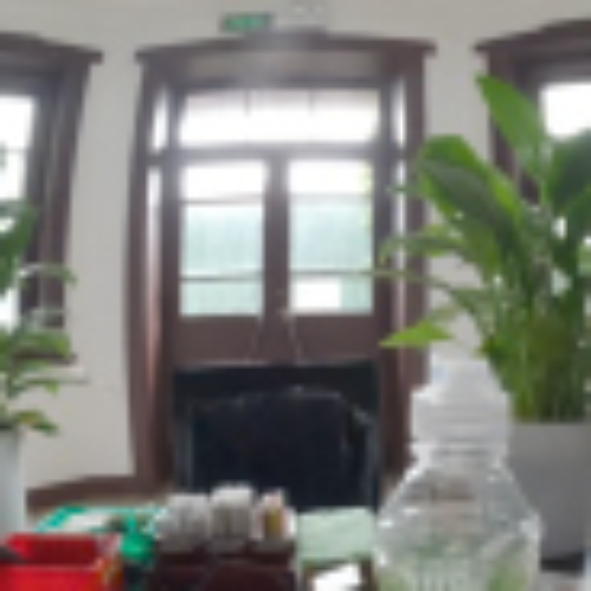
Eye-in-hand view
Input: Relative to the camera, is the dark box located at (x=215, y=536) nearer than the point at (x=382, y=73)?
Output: Yes.
